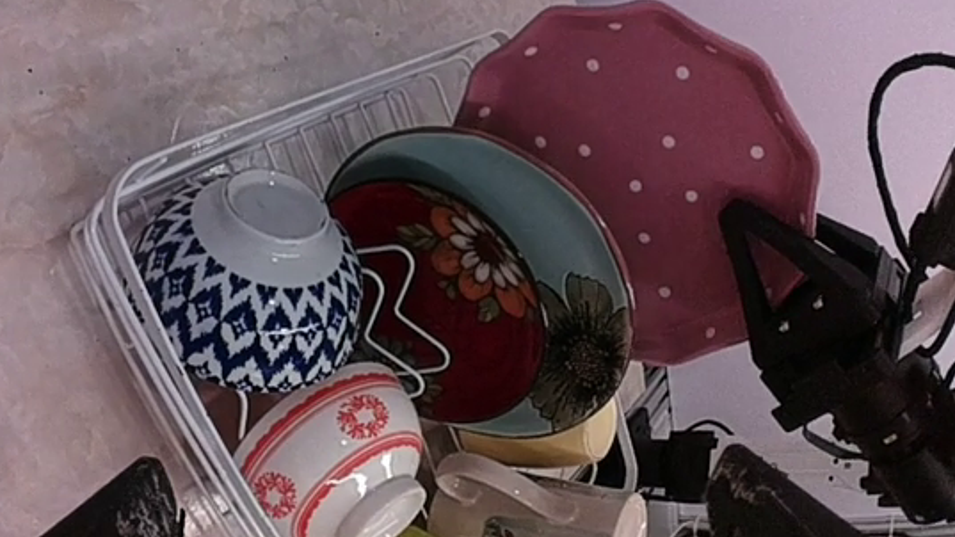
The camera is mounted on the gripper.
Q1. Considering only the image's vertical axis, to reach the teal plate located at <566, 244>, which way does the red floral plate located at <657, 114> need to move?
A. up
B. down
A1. B

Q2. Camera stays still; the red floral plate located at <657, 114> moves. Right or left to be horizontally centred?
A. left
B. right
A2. A

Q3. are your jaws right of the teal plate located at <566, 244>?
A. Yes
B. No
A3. B

